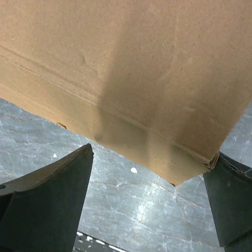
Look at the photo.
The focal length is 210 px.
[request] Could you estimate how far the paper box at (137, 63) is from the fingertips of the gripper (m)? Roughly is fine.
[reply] 0.07 meters.
